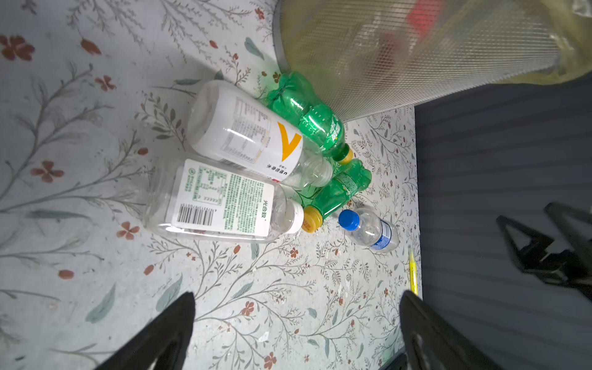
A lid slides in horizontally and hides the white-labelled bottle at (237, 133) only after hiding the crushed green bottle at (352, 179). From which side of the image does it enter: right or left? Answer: right
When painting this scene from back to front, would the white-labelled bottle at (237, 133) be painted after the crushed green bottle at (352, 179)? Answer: yes
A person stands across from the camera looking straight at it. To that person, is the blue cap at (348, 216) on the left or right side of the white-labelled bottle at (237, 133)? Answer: left
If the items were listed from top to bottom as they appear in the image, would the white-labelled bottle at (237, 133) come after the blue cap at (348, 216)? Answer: no
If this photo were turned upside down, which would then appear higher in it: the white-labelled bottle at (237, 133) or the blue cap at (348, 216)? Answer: the blue cap
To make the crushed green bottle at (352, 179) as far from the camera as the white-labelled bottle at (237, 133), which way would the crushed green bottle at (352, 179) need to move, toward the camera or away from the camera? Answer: toward the camera
